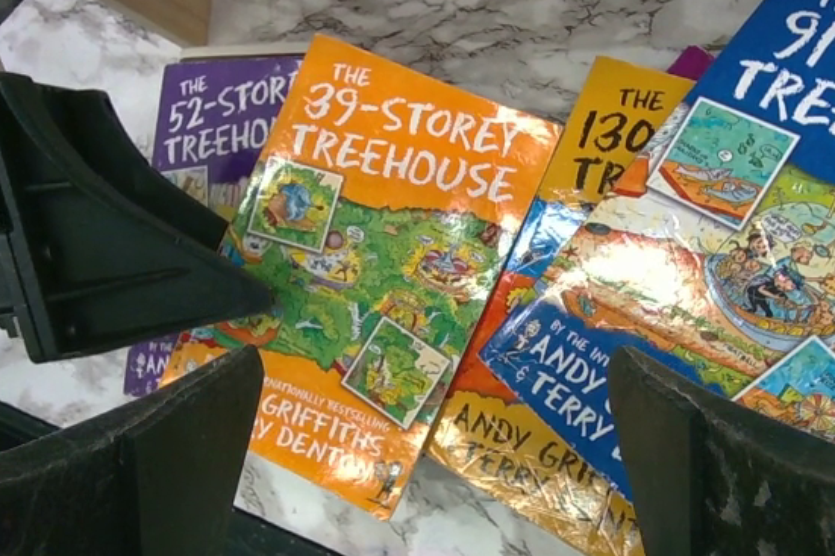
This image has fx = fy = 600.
Of the orange-yellow book at column 491, row 438 and the purple book at column 218, row 102, which is closer to the fingertips on the gripper? Answer: the orange-yellow book
With the blue book at column 778, row 231 as reference, answer right or left: where is the orange book at column 394, row 181 in the image? Answer: left
So to get the purple book at column 218, row 102 to the blue book at column 778, row 231, are we moving it closer to the camera or farther from the camera? Answer: closer
Vertically in the image, from the purple book at column 218, row 102 to the blue book at column 778, row 231: up or down? Answer: down
In the image, going from the orange book at column 394, row 181 to the orange-yellow book at column 491, row 438, is the direction up or down? Answer: down
